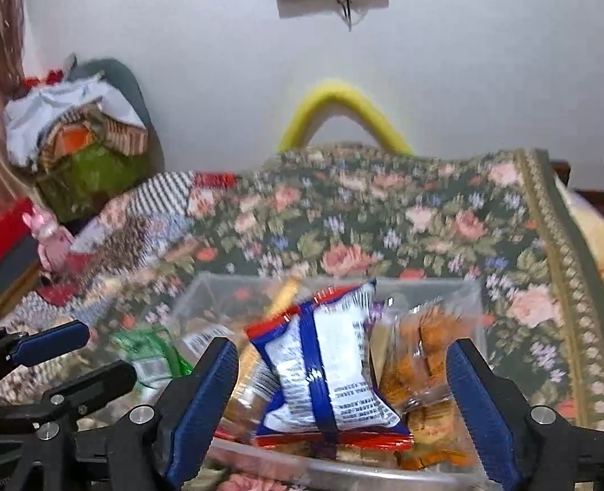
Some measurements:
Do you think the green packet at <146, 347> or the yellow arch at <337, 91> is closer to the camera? the green packet
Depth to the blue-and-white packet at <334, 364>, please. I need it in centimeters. 17.2 cm
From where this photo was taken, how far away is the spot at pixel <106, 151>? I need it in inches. 52.2 in
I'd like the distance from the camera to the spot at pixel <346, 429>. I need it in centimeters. 16.7 cm
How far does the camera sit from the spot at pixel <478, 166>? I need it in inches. 20.1 in
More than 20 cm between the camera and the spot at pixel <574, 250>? yes
